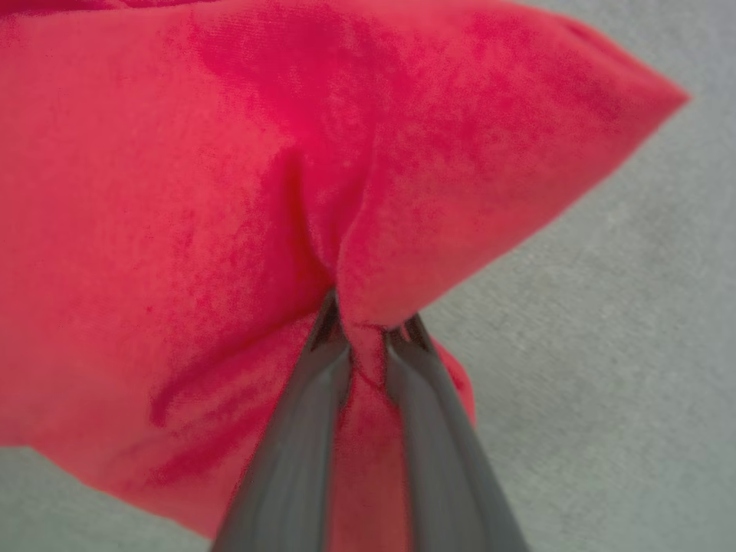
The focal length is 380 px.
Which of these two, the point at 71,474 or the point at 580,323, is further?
the point at 580,323

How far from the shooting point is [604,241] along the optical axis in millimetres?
168

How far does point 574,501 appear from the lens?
0.170m

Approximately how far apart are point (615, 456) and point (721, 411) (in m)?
0.075

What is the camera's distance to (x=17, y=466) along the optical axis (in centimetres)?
12.0

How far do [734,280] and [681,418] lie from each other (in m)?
0.079

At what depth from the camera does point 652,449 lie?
0.181m

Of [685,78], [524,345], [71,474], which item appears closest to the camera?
[71,474]

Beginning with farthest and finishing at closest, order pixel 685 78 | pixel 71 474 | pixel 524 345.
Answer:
pixel 685 78 → pixel 524 345 → pixel 71 474

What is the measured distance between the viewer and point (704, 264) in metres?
0.188

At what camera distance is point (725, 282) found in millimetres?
193

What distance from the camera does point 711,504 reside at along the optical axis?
0.197 meters

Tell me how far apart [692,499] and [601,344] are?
0.366ft

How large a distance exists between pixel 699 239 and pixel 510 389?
0.130 m

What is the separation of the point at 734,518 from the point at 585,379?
151 mm

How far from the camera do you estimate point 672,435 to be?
18.4cm

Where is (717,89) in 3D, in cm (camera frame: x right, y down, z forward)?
(19.0, -10.1, 19.6)

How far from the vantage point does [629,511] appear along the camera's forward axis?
0.591 feet

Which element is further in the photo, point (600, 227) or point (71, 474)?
point (600, 227)

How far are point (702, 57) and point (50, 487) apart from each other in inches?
13.86

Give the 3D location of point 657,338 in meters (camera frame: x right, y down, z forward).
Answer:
(0.138, 0.030, 0.179)

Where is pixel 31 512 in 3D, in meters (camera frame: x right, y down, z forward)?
(-0.116, 0.081, 0.121)
